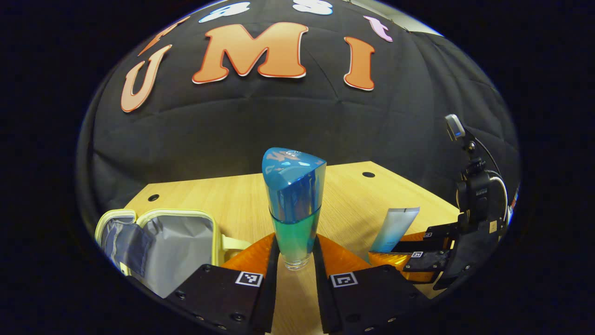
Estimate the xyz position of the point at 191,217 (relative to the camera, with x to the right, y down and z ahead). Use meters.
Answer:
(-0.225, 0.115, 0.245)

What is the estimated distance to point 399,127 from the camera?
2.235ft

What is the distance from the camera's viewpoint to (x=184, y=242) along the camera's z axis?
8.91 inches

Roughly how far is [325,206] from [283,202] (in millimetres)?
345

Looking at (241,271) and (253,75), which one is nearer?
(241,271)

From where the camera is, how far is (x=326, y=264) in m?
0.083

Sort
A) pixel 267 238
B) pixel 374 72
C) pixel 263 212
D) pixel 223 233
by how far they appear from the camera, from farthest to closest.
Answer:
pixel 374 72
pixel 263 212
pixel 223 233
pixel 267 238

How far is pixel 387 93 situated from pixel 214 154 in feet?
2.799

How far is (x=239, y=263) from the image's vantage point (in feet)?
0.261

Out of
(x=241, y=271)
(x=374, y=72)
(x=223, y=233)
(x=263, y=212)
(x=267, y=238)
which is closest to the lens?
(x=241, y=271)

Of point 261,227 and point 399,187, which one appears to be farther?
point 399,187

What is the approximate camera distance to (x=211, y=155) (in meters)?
0.492

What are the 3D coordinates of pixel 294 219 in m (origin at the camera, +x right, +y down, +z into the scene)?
(-0.001, 0.033, 0.085)

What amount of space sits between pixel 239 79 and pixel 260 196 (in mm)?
446

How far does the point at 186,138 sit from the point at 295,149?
433mm

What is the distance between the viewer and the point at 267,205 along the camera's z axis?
1.336ft

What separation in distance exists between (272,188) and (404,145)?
1001 millimetres

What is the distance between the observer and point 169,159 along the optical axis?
43.0 cm

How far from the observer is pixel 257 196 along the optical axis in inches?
17.85

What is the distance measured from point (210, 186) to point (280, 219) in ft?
1.714

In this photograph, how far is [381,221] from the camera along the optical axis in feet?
1.056

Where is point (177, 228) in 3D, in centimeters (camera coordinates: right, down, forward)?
(-28.4, 15.6, 24.0)

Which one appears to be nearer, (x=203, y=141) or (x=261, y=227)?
(x=261, y=227)
